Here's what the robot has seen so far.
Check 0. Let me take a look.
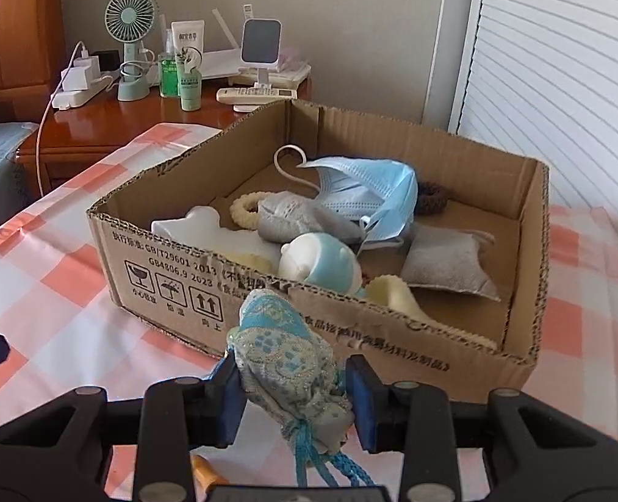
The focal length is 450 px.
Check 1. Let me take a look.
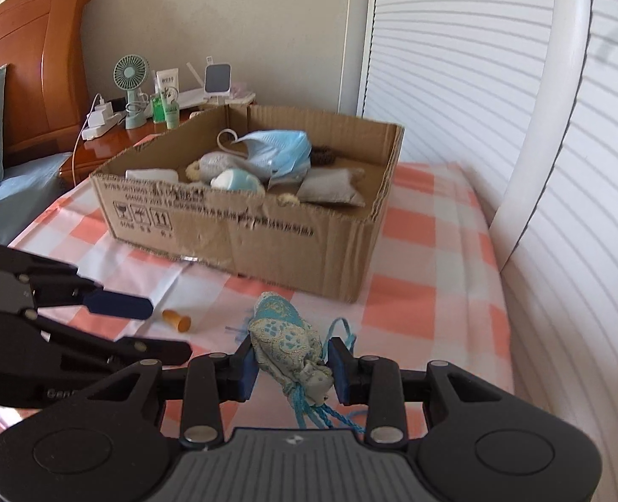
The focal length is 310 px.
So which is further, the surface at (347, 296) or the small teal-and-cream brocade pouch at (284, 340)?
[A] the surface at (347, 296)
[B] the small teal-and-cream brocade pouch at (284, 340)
A
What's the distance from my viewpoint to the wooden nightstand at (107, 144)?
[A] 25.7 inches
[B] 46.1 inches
A
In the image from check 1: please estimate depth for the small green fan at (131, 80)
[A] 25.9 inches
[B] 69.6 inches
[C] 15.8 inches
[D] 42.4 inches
A
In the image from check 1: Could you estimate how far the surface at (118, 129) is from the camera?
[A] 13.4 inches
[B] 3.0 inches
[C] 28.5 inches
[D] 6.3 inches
C
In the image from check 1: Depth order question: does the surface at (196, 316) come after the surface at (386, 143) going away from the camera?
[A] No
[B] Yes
A
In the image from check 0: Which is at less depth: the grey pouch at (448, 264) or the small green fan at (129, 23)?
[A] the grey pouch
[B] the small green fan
A
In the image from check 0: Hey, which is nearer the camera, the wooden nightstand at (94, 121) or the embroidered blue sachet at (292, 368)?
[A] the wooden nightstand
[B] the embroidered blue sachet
B
